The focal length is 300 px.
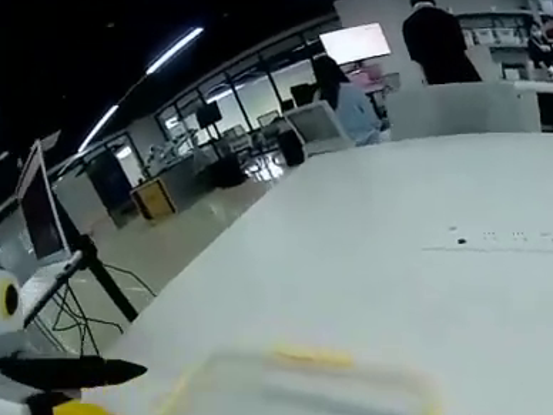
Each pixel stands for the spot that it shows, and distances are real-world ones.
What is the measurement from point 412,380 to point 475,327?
3.21 inches

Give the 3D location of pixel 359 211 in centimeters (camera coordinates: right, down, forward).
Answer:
(14.8, 0.5, 52.5)

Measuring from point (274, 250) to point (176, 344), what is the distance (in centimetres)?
22.8

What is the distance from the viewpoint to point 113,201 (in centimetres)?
543.2

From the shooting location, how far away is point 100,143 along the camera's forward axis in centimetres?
542.5

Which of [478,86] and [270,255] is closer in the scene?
[270,255]

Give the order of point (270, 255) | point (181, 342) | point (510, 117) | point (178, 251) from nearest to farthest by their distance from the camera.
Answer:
1. point (181, 342)
2. point (270, 255)
3. point (510, 117)
4. point (178, 251)

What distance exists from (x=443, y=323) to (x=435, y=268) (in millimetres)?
87

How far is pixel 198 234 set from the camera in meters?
3.274

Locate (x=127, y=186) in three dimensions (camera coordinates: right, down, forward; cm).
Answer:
(-302.5, -57.1, 564.1)

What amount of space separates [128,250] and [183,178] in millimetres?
1460

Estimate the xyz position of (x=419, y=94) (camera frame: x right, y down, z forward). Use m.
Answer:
(0.437, -0.381, 0.830)

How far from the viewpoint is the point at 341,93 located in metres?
1.995

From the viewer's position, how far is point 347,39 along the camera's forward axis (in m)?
2.451

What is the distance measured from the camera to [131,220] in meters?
5.599

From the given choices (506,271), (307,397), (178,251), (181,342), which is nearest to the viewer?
(307,397)

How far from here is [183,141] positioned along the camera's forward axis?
527.9 centimetres

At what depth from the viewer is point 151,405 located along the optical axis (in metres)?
0.271

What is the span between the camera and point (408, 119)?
87.3 centimetres

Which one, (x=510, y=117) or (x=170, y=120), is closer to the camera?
(x=510, y=117)

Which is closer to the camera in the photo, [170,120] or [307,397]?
[307,397]

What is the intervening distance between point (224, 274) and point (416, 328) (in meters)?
0.341

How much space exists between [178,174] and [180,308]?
15.070ft
